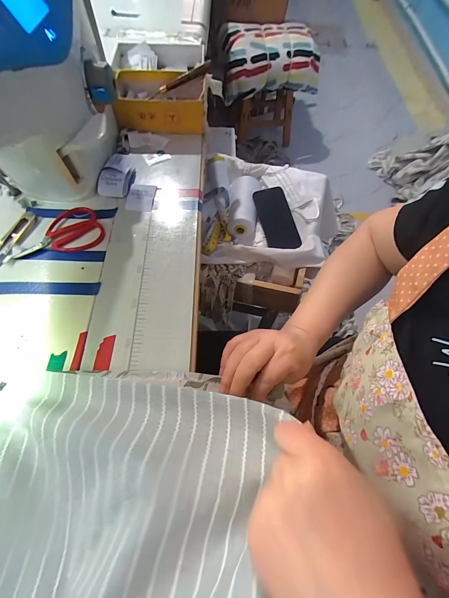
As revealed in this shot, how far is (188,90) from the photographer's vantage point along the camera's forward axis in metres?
0.467

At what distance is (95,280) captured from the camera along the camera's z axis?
33.7cm

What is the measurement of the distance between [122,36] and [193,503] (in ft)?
3.161

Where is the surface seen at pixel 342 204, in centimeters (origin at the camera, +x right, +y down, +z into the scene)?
(63.1, -50.3, 147.0)

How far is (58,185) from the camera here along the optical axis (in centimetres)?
37.4

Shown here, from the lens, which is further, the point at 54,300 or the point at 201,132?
the point at 201,132

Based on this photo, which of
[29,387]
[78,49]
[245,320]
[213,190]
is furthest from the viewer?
[245,320]

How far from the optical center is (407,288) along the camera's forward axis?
230 mm

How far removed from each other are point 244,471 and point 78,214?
37.9cm

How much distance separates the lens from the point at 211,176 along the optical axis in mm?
721

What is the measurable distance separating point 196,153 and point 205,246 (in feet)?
0.704

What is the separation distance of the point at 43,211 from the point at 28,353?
214 millimetres

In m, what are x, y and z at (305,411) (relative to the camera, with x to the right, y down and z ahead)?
(0.127, 0.177, 0.419)

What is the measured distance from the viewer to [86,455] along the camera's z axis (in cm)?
22.4

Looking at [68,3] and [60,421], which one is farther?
[68,3]

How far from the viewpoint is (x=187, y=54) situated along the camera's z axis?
1.712 ft

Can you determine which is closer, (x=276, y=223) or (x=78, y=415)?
(x=78, y=415)

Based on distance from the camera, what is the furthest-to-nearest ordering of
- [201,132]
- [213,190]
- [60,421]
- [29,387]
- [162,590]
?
1. [213,190]
2. [201,132]
3. [29,387]
4. [60,421]
5. [162,590]

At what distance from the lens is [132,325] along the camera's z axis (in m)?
0.310

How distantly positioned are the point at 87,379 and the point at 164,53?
603mm

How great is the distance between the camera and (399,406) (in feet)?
0.695

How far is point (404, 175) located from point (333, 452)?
1740mm

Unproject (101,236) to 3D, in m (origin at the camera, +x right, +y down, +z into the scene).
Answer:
(-0.165, -0.084, 0.363)
